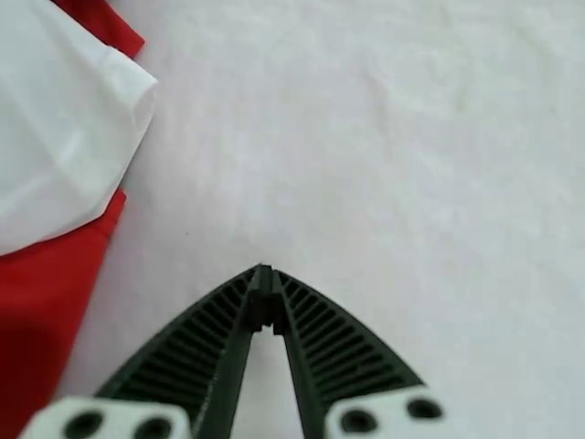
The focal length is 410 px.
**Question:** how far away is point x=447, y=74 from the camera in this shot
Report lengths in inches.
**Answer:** Its depth is about 5.5 inches.

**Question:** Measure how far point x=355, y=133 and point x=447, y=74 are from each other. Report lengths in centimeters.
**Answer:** About 3.6 centimeters apart.

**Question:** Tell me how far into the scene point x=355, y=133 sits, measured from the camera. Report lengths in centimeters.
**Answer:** The depth is 14.2 centimeters.

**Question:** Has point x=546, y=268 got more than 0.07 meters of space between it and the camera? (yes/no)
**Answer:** yes

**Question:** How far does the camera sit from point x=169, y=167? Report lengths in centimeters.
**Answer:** Maybe 15.1 centimeters.

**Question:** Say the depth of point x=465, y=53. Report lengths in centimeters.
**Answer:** Roughly 13.8 centimeters.

